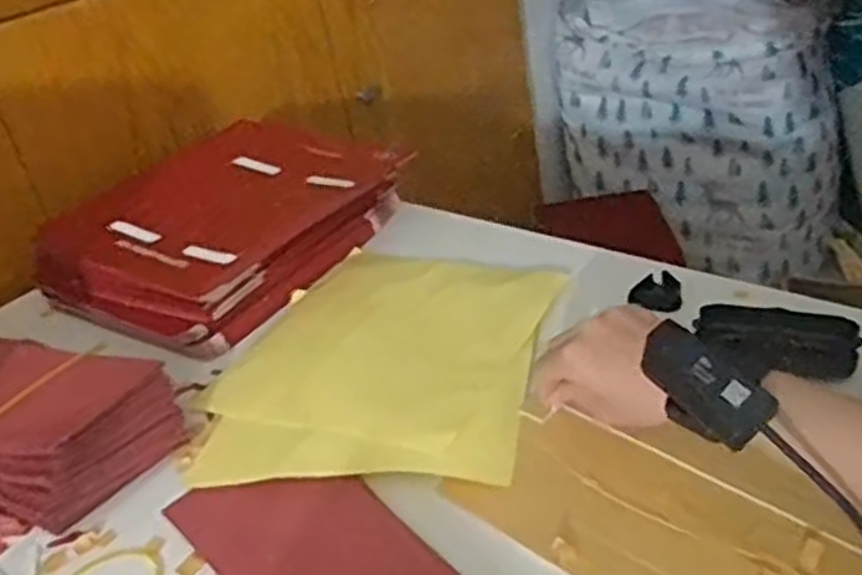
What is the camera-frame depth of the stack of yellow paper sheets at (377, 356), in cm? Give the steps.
Edge pixels: (187, 485), (568, 279)
True size across the line of sight ≈ 32.4 cm
Size in the image = √((568 - 187)² + (485 - 279)²) = 433 px
Focal length ≈ 850 px
Depth = focal length × true size / size in the image = 850 × 32.4 / 433 = 63.6 cm
